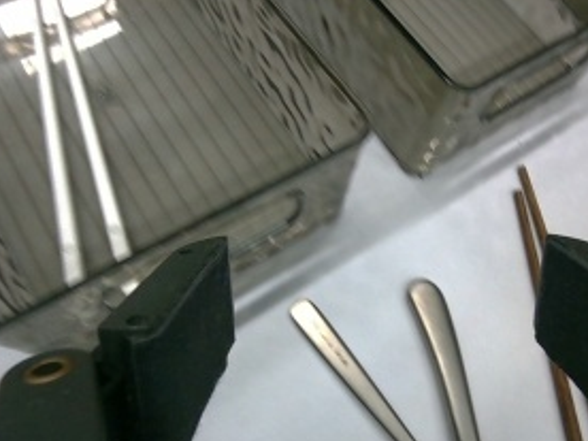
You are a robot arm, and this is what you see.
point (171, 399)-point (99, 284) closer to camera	Point (171, 399)
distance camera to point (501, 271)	236mm
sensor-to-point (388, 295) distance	229mm
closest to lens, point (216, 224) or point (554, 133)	Point (216, 224)
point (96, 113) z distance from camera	265mm
